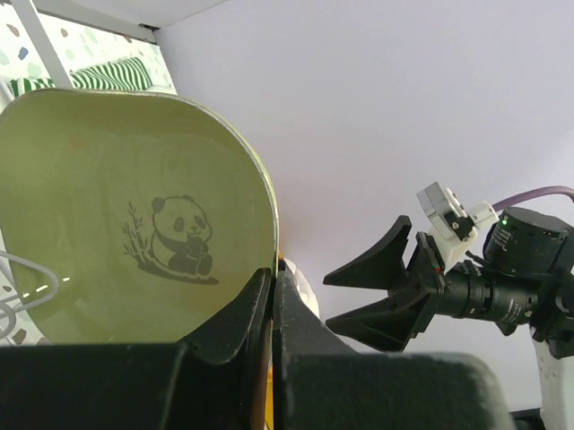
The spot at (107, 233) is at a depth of 17.8 cm.
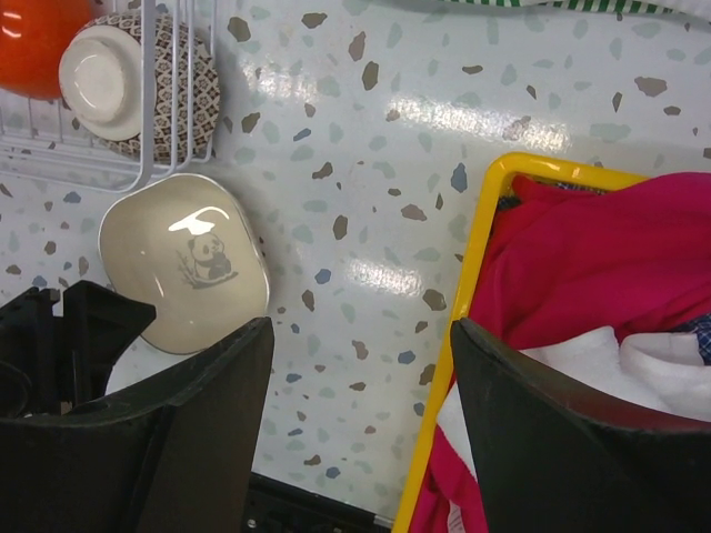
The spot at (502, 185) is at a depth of 27.8 cm.
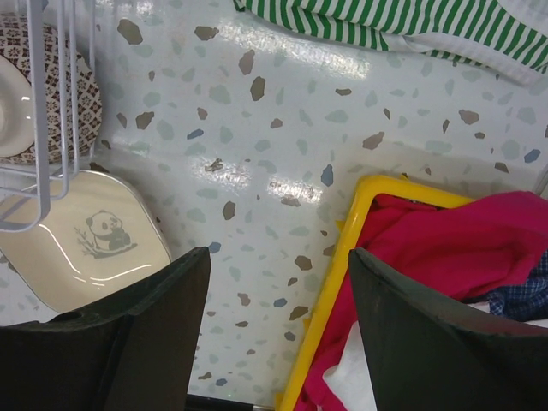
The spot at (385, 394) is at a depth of 9.7 cm.
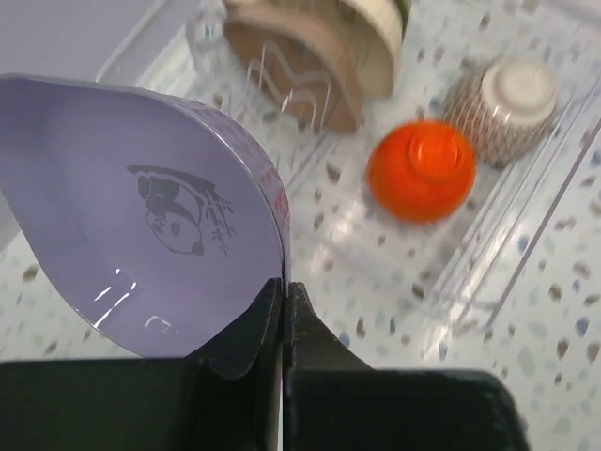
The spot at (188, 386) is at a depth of 3.4 cm.
